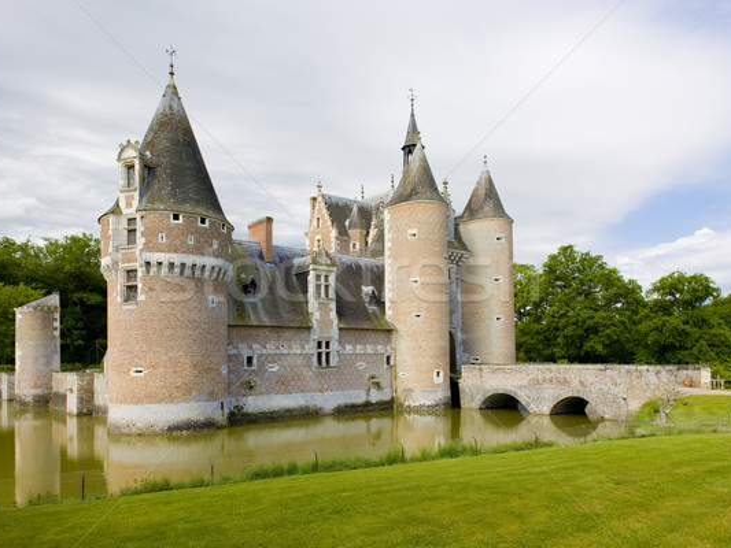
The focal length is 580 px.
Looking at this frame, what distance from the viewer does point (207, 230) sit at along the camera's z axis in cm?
2098

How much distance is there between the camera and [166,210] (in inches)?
789

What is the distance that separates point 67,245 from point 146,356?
25736 millimetres

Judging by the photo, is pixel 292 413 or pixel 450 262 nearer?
pixel 292 413

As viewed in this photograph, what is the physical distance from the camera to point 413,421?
2453 cm

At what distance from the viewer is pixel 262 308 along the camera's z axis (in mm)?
24426

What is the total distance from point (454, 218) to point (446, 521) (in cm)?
2643

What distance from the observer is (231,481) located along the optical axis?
11.6 meters

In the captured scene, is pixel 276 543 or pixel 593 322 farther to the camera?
pixel 593 322

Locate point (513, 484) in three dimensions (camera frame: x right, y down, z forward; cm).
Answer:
(229, 326, 899)

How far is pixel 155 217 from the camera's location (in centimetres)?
1999

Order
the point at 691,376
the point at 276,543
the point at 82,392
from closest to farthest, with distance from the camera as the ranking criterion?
the point at 276,543, the point at 691,376, the point at 82,392

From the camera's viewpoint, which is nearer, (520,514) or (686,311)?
(520,514)

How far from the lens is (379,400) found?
90.3 ft

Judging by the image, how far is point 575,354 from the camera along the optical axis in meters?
37.6

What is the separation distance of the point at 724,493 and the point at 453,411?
19.4m

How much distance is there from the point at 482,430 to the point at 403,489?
13331 millimetres

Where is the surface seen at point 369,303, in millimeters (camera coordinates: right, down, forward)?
(197, 1478, 28863)

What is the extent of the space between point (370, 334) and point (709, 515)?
68.3 ft

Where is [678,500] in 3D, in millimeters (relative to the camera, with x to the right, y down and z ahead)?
(4171, 3031, 7813)

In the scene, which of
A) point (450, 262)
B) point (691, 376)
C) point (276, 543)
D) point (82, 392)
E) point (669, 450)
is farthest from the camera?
point (450, 262)

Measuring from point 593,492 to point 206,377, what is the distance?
15.2 meters

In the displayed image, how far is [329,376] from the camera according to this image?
25.9 metres
